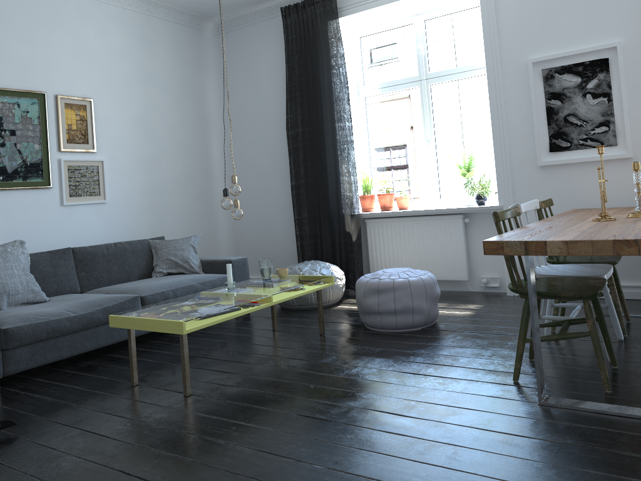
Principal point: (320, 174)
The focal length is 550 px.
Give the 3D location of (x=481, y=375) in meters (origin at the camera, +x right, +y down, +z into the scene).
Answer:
(0.81, 1.02, 2.79)

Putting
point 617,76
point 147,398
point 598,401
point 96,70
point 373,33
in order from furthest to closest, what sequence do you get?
point 373,33 > point 96,70 > point 617,76 > point 147,398 > point 598,401

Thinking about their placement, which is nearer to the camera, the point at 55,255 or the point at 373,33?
the point at 55,255

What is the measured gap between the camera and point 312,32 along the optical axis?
5.65m

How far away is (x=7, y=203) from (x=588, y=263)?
167 inches

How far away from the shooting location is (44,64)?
4.73 metres

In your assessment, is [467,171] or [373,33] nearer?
[467,171]

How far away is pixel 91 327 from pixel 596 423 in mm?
2980

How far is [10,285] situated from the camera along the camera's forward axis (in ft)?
11.9

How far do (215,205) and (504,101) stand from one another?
3.32 meters

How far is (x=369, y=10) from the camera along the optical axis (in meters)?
5.42

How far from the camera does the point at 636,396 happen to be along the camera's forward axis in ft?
7.77

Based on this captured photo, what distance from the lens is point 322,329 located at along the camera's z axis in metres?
3.85

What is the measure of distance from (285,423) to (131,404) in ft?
2.91

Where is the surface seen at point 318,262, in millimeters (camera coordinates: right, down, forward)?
(-14, 793, 5004)

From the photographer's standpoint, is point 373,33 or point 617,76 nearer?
point 617,76

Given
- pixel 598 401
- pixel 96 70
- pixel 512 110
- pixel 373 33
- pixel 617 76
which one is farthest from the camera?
pixel 373 33

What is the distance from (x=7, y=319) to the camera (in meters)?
3.29

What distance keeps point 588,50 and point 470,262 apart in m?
2.04

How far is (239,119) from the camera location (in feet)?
21.0

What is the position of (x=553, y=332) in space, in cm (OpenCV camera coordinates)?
(146, 99, 346)

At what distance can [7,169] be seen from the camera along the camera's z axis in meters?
4.40

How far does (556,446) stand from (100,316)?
2.84m
